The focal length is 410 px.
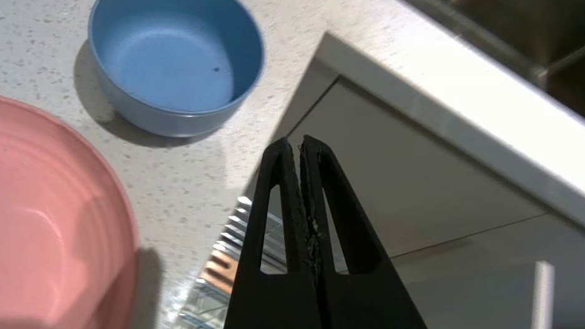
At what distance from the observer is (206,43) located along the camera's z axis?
320mm

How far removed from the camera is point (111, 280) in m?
0.235

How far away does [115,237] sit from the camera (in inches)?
9.52

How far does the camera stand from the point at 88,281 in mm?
232

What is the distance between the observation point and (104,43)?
0.273m

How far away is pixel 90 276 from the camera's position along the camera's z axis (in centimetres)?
23.4

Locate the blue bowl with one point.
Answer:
(177, 52)

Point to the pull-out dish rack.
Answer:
(224, 261)

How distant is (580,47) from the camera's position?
0.730 meters
